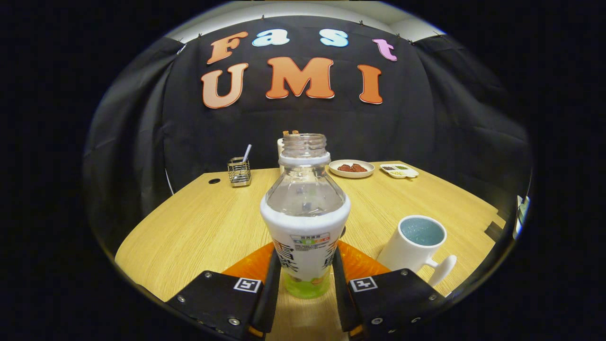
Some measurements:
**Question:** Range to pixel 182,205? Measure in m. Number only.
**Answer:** 0.362

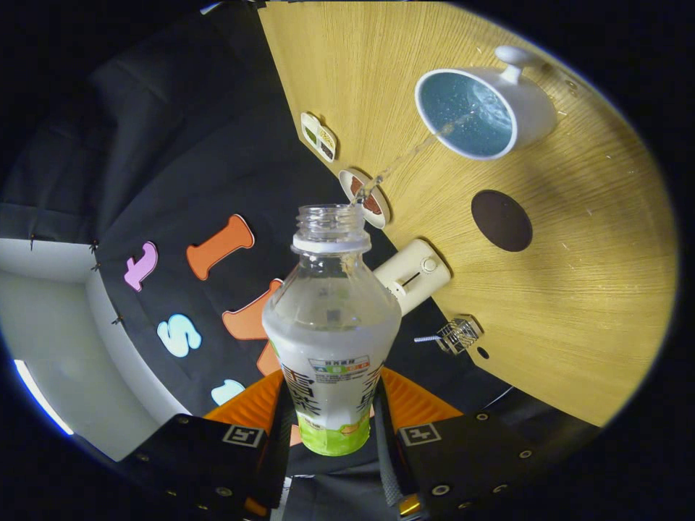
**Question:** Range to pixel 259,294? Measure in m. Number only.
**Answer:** 0.771

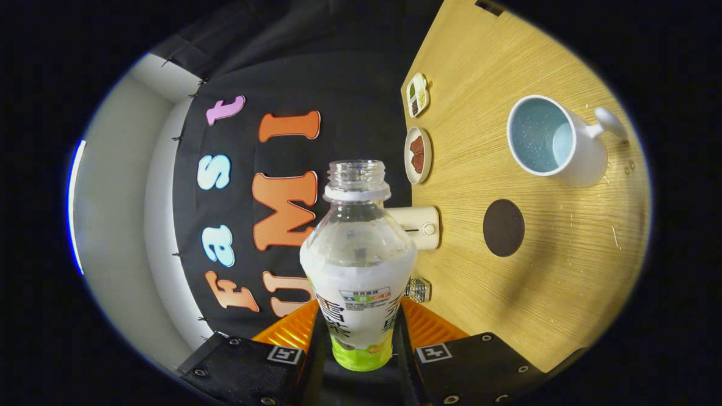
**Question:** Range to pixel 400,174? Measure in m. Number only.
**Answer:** 0.760

